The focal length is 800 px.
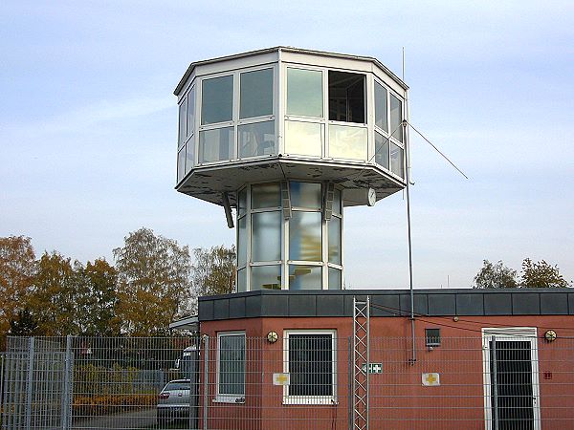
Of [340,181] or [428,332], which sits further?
[340,181]

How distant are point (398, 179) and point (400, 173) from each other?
0.34 metres

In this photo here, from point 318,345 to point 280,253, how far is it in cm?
550

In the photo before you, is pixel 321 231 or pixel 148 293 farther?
pixel 148 293

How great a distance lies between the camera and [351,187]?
21516 mm

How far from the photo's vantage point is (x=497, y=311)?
16.6 m

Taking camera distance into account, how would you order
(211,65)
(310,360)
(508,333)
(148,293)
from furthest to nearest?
(148,293), (211,65), (508,333), (310,360)

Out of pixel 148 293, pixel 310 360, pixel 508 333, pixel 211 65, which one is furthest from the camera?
pixel 148 293

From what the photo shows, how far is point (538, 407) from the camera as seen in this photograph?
14523 mm

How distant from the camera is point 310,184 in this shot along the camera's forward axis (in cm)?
2066

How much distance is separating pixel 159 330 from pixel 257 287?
35.7 meters

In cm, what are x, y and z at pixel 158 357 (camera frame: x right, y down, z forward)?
(-215, 239, 1338)

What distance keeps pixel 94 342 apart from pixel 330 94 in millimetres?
10563

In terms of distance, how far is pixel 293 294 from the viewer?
17.1 meters

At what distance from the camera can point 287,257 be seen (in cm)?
2019

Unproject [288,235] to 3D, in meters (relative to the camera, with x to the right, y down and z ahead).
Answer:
(0.04, 0.52, 20.27)

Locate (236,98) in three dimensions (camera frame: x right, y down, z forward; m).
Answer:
(-1.22, -2.83, 19.53)

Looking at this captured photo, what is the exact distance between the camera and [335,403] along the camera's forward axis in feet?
47.2

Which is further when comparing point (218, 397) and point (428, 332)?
point (428, 332)

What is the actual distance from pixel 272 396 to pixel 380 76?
9.33m

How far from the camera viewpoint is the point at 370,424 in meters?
15.0

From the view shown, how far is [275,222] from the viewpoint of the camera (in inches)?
805

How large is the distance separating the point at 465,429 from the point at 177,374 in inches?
218
